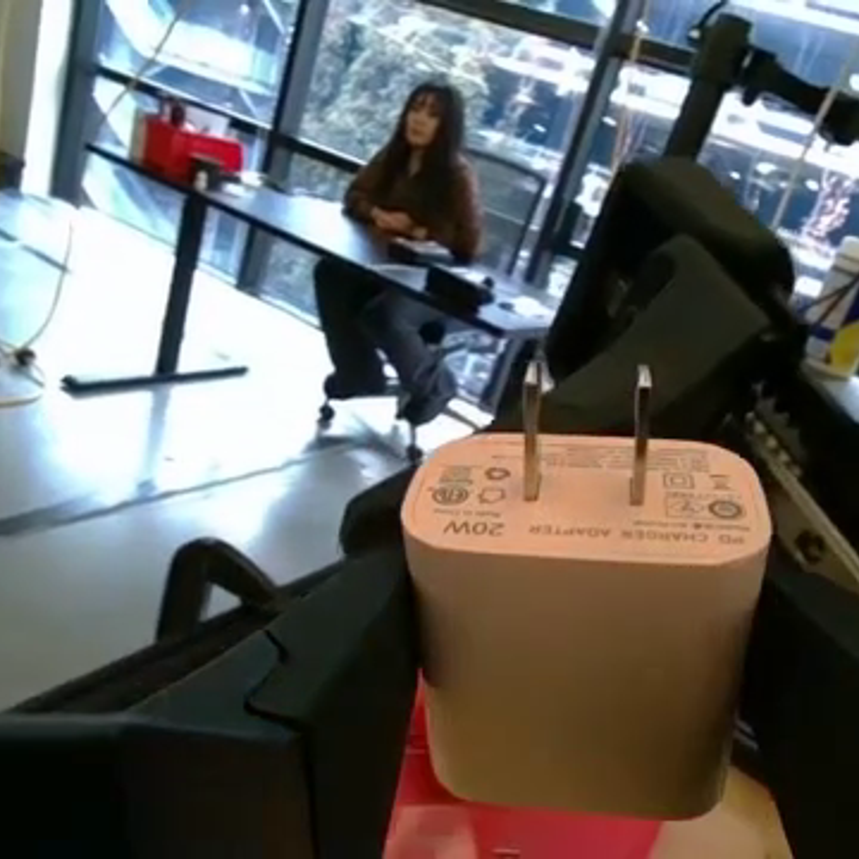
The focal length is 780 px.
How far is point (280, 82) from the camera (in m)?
3.73
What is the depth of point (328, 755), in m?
0.07
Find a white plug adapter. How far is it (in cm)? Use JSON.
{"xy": [590, 540], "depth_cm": 8.3}
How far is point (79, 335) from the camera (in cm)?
288.0
